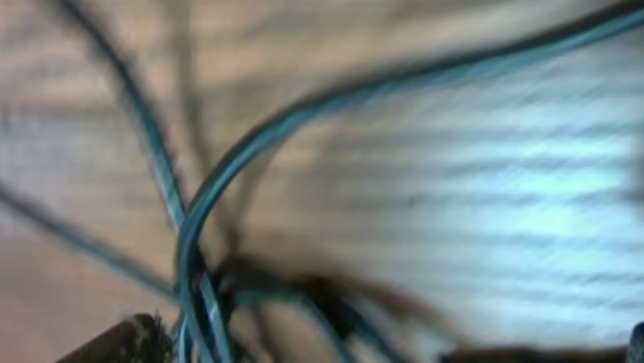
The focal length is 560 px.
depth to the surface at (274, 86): 13 centimetres
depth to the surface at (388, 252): 14 centimetres
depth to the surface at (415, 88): 11 centimetres
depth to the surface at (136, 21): 14 centimetres
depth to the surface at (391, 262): 15 centimetres
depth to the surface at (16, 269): 24 centimetres
